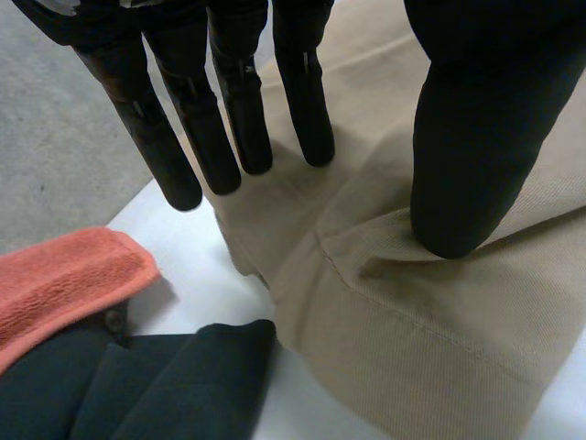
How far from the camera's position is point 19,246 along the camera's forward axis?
1.668 feet

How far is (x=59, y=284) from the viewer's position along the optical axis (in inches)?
8.98

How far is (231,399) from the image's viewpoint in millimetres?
146

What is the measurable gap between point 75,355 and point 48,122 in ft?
1.470

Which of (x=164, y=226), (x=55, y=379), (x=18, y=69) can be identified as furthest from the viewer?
(x=18, y=69)

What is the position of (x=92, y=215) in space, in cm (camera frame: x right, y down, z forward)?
(-31.7, -1.1, 56.2)

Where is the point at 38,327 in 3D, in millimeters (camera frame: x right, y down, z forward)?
(-152, 62, 212)

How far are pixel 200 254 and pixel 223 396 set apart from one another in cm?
15.2

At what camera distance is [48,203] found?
52.5cm

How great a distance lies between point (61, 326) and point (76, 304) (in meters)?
0.015

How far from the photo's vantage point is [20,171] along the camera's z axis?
0.502 m

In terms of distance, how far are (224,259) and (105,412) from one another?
11.6 cm

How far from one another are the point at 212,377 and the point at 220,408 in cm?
1.4

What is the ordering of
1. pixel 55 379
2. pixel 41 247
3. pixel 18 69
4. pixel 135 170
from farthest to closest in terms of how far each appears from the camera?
pixel 135 170
pixel 18 69
pixel 41 247
pixel 55 379

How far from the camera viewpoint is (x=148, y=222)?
0.431m

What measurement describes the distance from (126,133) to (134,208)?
13.7 cm

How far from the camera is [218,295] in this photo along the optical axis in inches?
9.06

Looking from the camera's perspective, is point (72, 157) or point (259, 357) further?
point (72, 157)

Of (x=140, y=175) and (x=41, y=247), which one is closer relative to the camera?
(x=41, y=247)

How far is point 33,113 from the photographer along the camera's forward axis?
0.504 m

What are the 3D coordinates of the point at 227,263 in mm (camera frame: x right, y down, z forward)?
(-46, 28, 251)

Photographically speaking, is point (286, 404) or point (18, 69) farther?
point (18, 69)

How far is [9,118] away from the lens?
489 millimetres
